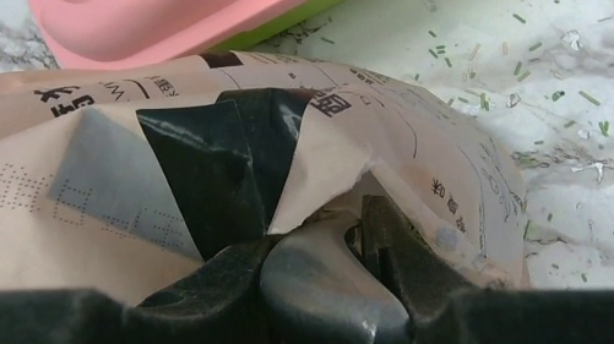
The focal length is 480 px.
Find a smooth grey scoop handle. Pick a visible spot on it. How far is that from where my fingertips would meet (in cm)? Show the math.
Where the fingertips would meet: pixel (331, 203), depth ≈ 14.9 cm
Smooth grey scoop handle: pixel (331, 310), depth ≈ 7.9 cm
Forward = object depth - fingertip depth = 7.9 - 14.9 = -7.0 cm
Right of the fingertips ≈ 0.3 cm
Down from the fingertips ≈ 0.9 cm
Straight-line distance = sqrt(forward^2 + right^2 + down^2) = sqrt((-7.0)^2 + 0.3^2 + 0.9^2) = 7.1 cm
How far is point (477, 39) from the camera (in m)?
0.285
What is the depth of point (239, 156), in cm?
11.1
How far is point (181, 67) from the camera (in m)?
0.155
